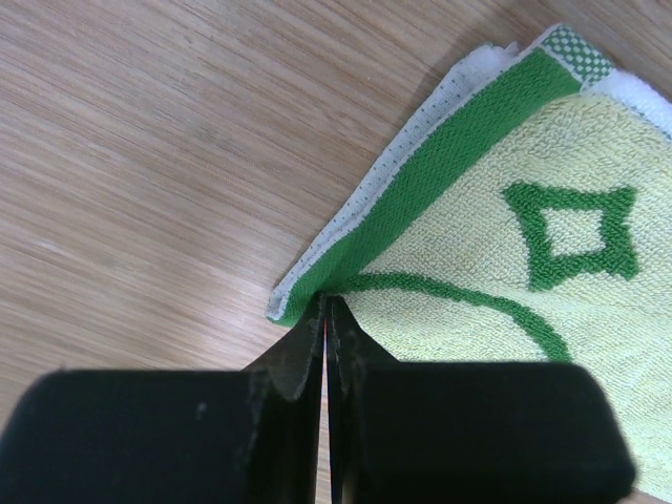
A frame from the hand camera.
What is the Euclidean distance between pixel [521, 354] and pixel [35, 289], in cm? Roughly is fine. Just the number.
19
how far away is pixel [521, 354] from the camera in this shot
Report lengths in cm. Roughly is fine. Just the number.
15
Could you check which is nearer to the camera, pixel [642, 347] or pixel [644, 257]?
pixel [644, 257]
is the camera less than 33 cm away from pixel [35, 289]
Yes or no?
Yes
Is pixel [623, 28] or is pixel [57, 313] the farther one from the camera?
pixel [57, 313]
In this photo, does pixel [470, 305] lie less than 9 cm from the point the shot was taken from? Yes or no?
No
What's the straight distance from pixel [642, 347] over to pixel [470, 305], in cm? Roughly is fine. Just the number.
6
